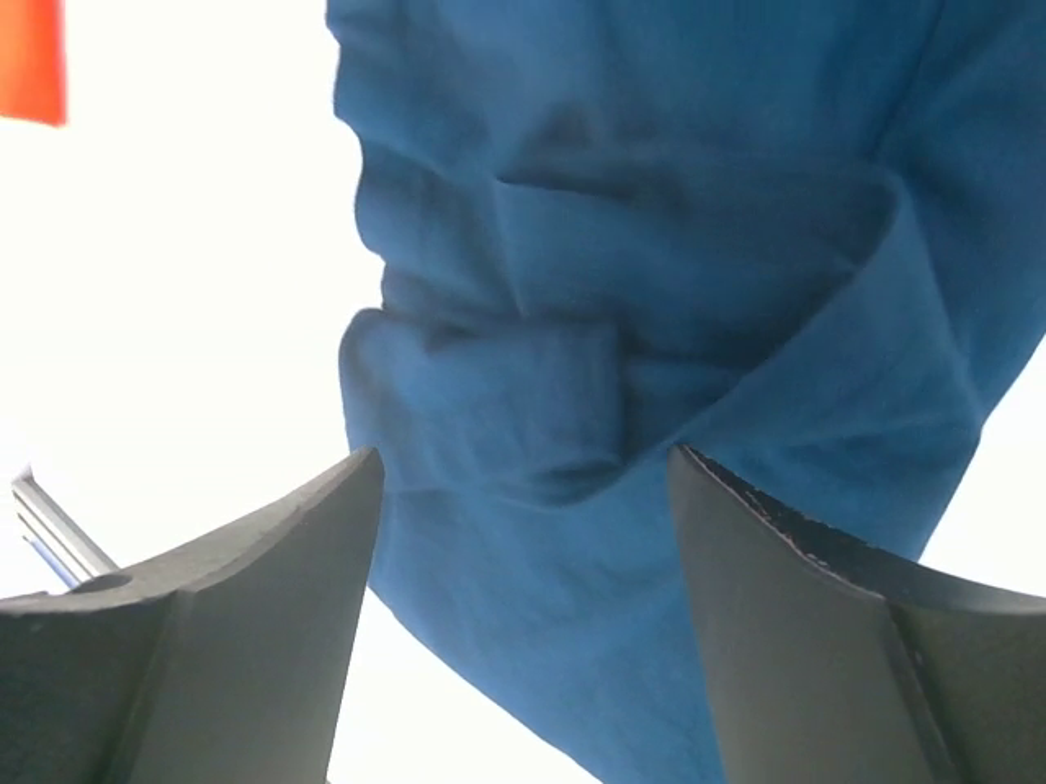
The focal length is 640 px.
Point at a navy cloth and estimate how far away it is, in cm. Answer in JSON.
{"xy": [739, 229], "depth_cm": 15.7}
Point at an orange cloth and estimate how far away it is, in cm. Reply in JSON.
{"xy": [41, 66], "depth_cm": 36.0}
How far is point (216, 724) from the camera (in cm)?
7.3
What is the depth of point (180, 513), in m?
0.442
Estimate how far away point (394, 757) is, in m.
0.365
